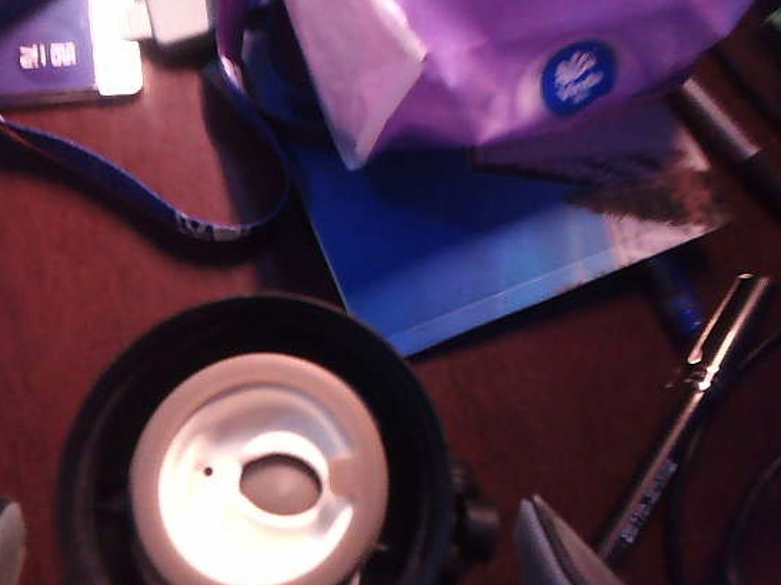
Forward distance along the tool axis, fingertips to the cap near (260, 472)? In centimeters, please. 0.9 centimeters
